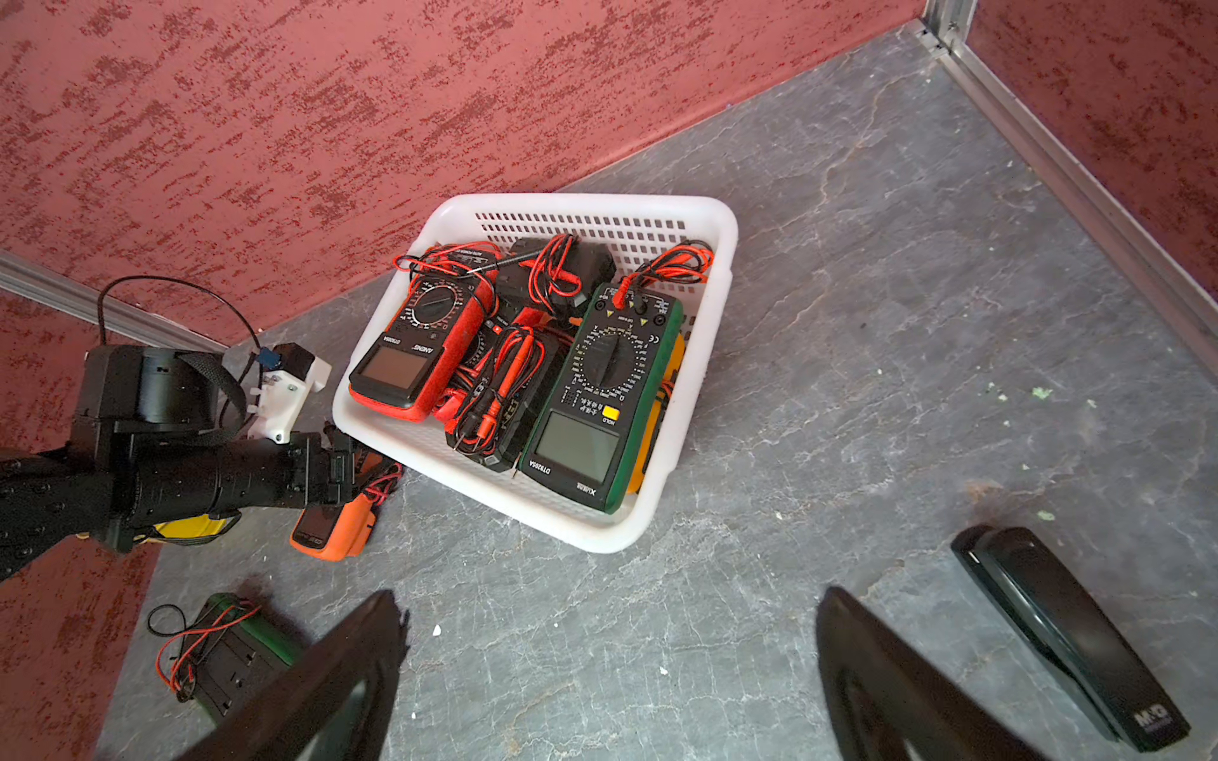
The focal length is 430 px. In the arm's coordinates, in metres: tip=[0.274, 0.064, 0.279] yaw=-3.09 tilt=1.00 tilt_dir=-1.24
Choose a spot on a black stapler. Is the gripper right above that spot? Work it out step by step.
Black stapler: at (1067, 633)
Spot straight below the gripper: (748, 616)
Gap right in the picture ~ 0.164 m
Gap up in the picture ~ -0.005 m
Picture right, in the arm's axes = (cos(yaw), sin(yaw)) = (cos(-3.09), sin(-3.09)) = (-0.999, -0.052)
Picture up, in the arm's axes = (-sin(yaw), cos(yaw)) = (0.052, -0.999)
Move = gap right * picture right + gap up * picture up = 0.164 * (-0.999, -0.052) + (-0.005) * (0.052, -0.999) = (-0.164, -0.004) m
Target = tip + move = (0.274, 0.064) + (-0.164, -0.004) = (0.110, 0.060) m
Length of the move = sqrt((-0.164)**2 + (-0.004)**2) = 0.164 m
Lined up (within 0.02 m)? 0.164 >= 0.02, so no
